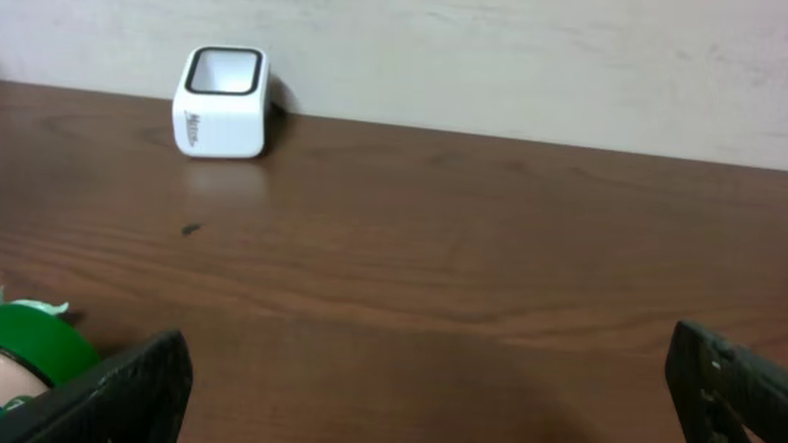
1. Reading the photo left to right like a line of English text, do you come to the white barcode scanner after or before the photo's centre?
Before.
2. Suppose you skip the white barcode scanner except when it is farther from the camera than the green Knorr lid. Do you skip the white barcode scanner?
No.
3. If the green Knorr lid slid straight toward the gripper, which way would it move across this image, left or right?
Right.
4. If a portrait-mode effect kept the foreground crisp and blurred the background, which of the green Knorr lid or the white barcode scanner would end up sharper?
The green Knorr lid.
